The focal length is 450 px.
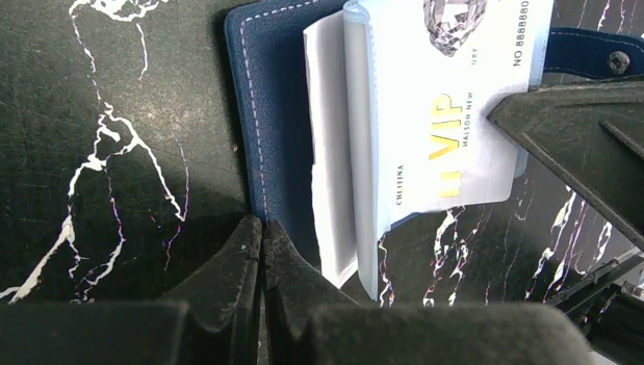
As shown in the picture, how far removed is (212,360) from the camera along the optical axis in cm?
4.6

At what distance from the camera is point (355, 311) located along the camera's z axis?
0.111ft

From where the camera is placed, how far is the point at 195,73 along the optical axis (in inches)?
4.64

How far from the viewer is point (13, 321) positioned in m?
0.030

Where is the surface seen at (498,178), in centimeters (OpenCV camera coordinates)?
(7.1, -0.2, 19.3)

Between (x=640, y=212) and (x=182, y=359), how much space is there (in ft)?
0.632

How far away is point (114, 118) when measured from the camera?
10.7 cm

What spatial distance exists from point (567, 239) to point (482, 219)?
0.137 meters

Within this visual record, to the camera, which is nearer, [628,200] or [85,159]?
[85,159]

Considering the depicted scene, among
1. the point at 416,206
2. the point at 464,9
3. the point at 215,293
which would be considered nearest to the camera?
the point at 215,293

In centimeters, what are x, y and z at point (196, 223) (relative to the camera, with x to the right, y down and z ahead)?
(-3.9, 1.2, 13.4)

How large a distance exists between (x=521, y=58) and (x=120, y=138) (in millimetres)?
144

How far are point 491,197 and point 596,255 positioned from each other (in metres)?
0.281

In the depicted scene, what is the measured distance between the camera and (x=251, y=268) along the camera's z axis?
0.336 feet

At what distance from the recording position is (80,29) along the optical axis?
9.6cm

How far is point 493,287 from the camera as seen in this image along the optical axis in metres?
0.298

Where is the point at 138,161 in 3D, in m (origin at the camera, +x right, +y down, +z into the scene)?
(-0.049, -0.006, 0.116)

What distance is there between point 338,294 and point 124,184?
6.7cm

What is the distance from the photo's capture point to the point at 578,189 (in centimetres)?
18.0

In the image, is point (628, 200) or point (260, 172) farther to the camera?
point (628, 200)

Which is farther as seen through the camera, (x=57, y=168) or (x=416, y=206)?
(x=416, y=206)

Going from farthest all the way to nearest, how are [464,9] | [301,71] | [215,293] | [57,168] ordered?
1. [464,9]
2. [301,71]
3. [57,168]
4. [215,293]
